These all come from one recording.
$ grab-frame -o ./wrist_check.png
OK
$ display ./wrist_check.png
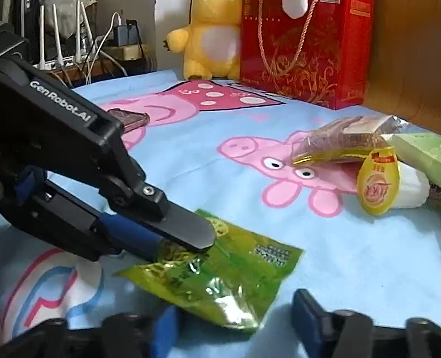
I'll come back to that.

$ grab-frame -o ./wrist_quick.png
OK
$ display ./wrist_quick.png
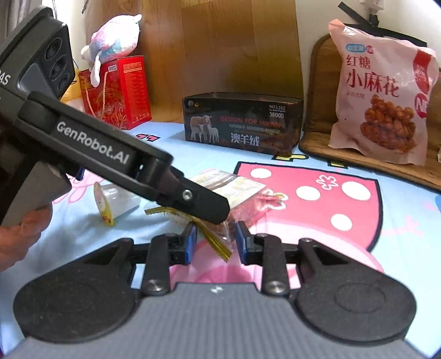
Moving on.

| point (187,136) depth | 40 cm. |
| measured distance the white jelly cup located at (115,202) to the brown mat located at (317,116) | 41 cm. |
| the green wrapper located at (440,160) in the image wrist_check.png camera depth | 20 cm. |
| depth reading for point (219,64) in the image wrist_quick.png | 43 cm. |
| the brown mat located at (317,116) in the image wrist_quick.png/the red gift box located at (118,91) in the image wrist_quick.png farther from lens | The red gift box. |
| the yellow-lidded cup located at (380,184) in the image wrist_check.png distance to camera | 20 cm. |
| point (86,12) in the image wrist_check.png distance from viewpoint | 79 cm. |
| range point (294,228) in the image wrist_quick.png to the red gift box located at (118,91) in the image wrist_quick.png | 51 cm. |
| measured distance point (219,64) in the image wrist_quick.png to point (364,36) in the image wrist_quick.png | 32 cm. |
